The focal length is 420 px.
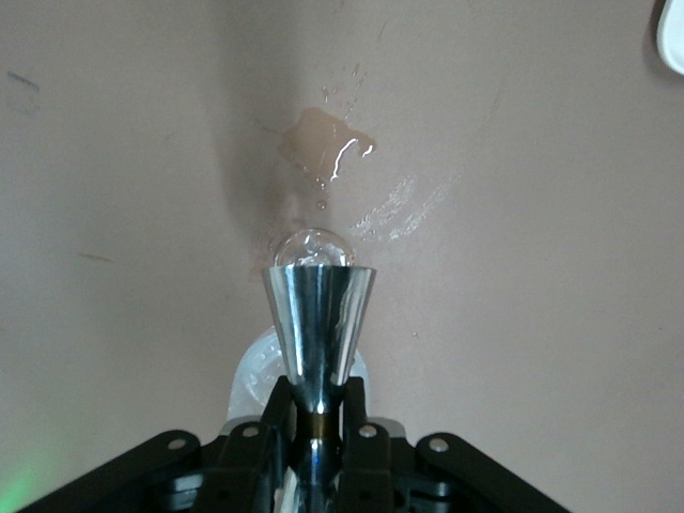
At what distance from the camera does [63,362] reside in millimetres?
408

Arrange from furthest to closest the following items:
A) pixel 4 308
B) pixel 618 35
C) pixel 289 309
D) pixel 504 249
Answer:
pixel 4 308
pixel 504 249
pixel 618 35
pixel 289 309

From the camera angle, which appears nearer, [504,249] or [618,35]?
[618,35]

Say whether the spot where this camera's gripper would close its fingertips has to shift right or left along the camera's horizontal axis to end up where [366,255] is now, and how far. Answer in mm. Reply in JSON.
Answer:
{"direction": "right", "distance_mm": 28}

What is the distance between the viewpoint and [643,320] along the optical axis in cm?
38.7

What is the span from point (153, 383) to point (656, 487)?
2.031ft

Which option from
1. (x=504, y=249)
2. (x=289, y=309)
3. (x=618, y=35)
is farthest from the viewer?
(x=504, y=249)

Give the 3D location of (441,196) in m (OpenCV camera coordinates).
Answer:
(0.076, -0.051, 0.324)

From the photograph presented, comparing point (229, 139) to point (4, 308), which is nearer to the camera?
point (229, 139)

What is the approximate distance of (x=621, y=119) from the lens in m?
0.295

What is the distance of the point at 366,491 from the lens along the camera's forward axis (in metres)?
0.087

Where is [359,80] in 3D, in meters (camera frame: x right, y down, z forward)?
(0.010, -0.123, 0.282)

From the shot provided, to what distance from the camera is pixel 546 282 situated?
36.5 centimetres

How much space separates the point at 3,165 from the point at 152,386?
0.787 feet

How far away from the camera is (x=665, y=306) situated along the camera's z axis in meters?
0.379

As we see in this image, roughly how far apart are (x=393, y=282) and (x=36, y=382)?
14.90 inches

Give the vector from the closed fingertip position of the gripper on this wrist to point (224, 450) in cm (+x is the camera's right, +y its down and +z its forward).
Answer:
(-2.1, -1.3, -5.6)

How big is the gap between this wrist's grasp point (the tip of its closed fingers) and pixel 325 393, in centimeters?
3.1

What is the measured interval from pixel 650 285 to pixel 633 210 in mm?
84

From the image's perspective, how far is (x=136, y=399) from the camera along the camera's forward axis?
43.5 centimetres

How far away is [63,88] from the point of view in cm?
28.2

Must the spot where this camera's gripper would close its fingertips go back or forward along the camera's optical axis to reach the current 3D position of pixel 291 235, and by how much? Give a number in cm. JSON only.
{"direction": "forward", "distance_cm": 17.6}

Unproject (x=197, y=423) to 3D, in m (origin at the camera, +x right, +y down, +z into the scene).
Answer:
(-0.164, 0.180, 0.455)

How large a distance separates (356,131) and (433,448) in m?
0.239

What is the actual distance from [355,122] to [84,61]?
0.186 m

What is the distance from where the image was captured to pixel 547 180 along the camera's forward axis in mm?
318
